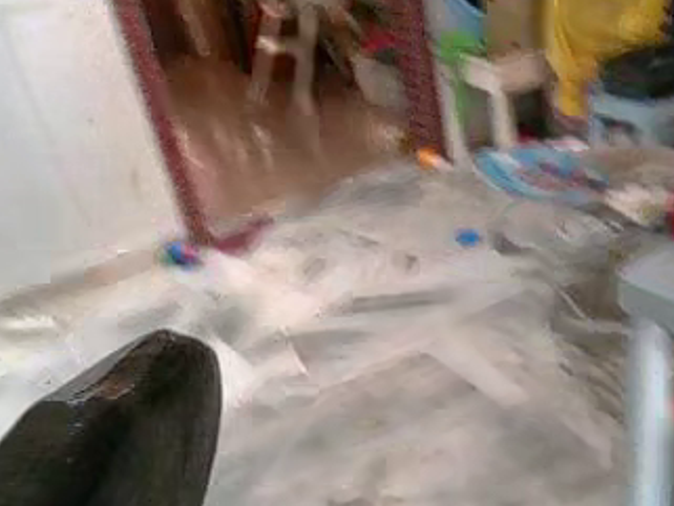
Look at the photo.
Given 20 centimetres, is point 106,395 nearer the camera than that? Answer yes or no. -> Yes
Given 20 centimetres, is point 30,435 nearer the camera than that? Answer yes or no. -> Yes
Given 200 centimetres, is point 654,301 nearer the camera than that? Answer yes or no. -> Yes
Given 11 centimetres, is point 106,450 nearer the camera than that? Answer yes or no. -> Yes
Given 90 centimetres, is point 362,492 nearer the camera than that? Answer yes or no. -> No
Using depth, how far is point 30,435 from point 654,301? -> 94 centimetres
